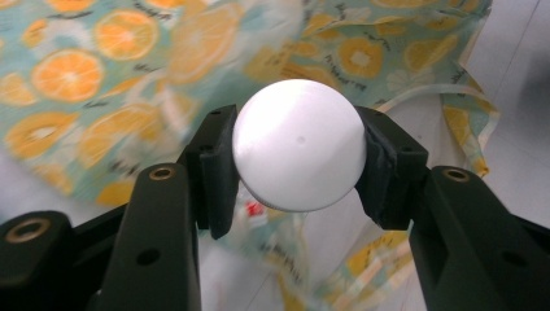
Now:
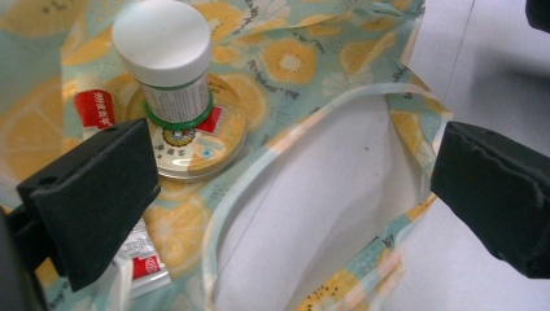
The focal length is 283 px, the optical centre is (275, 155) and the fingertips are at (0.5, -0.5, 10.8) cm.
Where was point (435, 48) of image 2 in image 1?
[491, 49]
